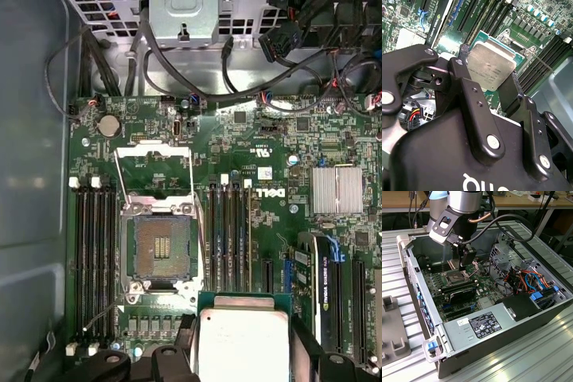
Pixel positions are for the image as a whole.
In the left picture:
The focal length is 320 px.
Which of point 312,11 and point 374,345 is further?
point 374,345

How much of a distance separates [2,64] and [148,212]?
15.4cm

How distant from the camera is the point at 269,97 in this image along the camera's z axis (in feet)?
0.92

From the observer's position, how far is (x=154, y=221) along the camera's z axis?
0.29 m

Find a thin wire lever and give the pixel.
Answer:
(107, 310)

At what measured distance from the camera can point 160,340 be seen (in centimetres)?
28.5

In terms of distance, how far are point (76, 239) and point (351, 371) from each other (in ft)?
0.84

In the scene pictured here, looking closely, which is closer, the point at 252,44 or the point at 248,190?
the point at 248,190

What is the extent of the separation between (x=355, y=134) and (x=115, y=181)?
22.8 centimetres

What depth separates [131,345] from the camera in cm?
28.7

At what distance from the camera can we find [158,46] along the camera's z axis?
0.23m

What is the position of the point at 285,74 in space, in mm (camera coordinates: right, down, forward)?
(84, -103, 277)

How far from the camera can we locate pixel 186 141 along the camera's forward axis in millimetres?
298

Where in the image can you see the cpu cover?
[154,150]

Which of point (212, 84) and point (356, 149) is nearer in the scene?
point (356, 149)

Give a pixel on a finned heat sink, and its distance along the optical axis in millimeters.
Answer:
(338, 190), 274 millimeters

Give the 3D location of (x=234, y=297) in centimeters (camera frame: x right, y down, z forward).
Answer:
(2.1, 5.2, 15.1)

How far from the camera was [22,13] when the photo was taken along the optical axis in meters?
0.24

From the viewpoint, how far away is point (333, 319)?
269mm

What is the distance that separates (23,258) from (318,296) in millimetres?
215
